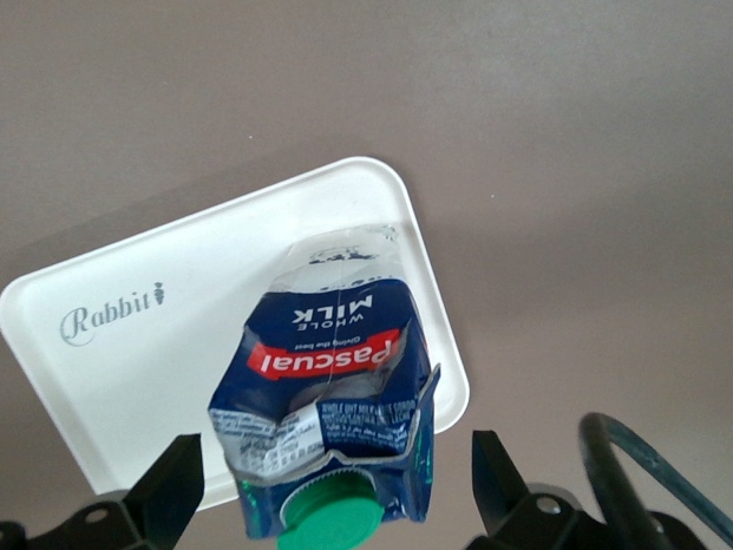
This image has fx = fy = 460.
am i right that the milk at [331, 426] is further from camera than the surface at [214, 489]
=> Nope.
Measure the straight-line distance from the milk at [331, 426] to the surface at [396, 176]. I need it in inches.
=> 8.3 in.
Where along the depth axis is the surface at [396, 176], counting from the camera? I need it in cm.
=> 31.0 cm.
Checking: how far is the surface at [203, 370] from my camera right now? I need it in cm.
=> 33.9 cm.
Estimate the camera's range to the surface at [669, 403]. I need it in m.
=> 0.367 m.
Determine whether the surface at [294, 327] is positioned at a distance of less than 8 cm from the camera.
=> Nope.
